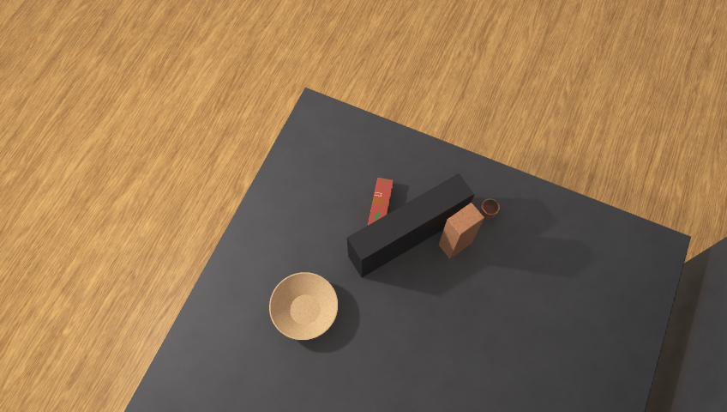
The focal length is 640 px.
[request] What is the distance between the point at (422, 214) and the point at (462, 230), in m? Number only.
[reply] 0.08
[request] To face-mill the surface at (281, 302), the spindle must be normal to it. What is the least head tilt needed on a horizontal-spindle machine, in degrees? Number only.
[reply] 46
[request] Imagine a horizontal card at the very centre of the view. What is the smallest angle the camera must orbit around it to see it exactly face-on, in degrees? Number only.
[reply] 22
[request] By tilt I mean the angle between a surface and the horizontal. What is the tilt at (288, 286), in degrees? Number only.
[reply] 47
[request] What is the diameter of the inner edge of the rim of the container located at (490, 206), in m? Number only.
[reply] 0.03
